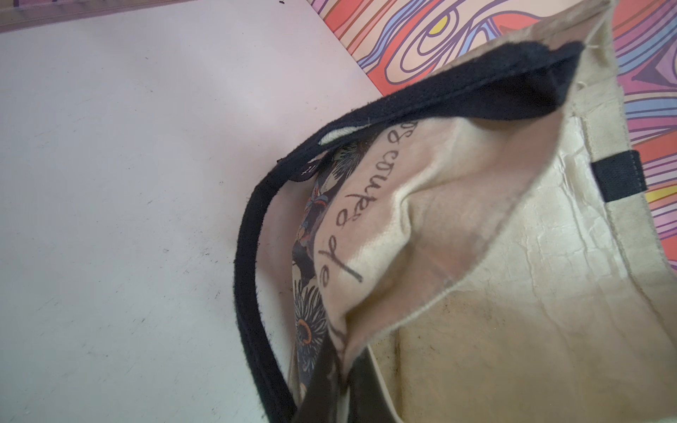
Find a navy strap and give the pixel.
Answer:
(253, 256)

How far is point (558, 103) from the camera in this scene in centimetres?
7.7

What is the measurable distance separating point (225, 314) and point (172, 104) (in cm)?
18.0

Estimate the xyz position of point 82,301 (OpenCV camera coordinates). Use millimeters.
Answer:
(-155, 53, 142)

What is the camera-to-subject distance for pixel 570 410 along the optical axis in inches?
7.11

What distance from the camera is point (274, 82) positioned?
0.986ft

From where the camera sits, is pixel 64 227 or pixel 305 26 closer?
pixel 64 227

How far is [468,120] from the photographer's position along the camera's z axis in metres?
0.09

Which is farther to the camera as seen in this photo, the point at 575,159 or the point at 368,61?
the point at 368,61

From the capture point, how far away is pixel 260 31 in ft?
1.05

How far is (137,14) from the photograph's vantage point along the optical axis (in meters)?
0.22

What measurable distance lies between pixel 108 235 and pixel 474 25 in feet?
1.74

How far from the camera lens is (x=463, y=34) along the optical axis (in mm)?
398

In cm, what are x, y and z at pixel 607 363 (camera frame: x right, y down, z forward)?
(21.1, 11.4, 18.5)

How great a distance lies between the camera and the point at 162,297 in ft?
0.54

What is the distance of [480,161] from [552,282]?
0.21 metres

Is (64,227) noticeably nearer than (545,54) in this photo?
No

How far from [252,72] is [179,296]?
24.0 centimetres
